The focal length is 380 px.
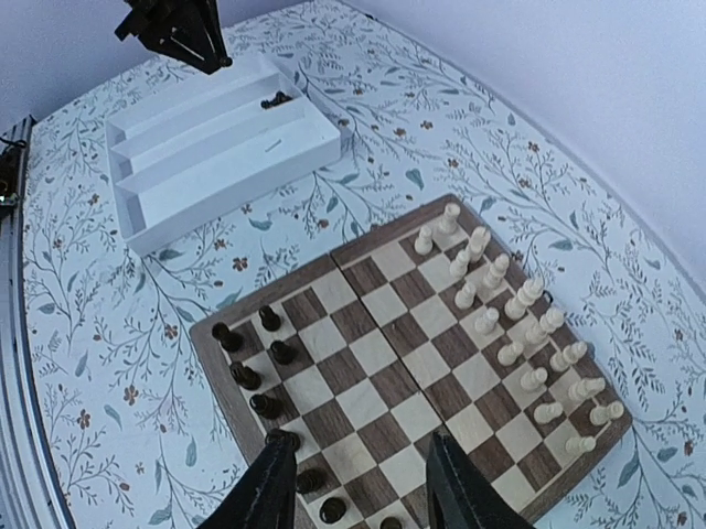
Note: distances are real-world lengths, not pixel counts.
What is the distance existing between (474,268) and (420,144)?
0.628 feet

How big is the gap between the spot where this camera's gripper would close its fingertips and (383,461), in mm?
180

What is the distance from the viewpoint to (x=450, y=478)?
0.07m

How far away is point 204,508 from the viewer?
0.805ft

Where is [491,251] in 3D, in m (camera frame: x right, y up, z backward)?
(0.127, 0.009, -0.333)

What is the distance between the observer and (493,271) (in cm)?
29.6

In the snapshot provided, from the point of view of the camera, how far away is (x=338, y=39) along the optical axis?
593 mm

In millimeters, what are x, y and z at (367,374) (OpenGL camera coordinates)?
(10, -86, -280)

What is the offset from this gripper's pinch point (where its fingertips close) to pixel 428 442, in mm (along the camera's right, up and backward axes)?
(53, -81, -158)

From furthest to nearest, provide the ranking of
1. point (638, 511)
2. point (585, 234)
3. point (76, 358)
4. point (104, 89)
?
point (104, 89), point (585, 234), point (76, 358), point (638, 511)

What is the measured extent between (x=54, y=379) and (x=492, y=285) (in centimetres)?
44.6

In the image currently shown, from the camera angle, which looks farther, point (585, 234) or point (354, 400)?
point (585, 234)

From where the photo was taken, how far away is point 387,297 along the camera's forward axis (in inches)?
12.30

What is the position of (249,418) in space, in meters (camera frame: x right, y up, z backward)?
(-0.080, -0.120, -0.264)

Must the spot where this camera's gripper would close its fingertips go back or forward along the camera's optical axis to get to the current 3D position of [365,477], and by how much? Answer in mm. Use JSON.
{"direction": "forward", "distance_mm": 147}

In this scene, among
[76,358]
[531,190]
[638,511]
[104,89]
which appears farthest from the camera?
[104,89]

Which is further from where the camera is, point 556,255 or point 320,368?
point 556,255

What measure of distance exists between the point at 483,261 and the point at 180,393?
298 millimetres

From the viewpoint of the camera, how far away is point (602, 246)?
365mm

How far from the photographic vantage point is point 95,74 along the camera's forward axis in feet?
1.97

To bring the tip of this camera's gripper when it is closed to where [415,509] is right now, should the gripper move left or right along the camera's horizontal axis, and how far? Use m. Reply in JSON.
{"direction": "right", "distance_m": 0.042}

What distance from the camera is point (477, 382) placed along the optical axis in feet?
0.90

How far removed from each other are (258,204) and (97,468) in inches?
12.60

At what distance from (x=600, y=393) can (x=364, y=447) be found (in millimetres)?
205

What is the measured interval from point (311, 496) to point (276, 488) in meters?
0.20

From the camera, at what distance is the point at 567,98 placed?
1.388 feet

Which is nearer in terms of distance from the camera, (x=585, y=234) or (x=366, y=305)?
(x=366, y=305)
